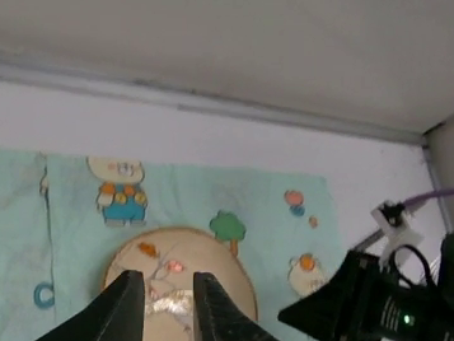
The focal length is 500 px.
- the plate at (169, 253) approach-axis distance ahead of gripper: 0.27 metres.
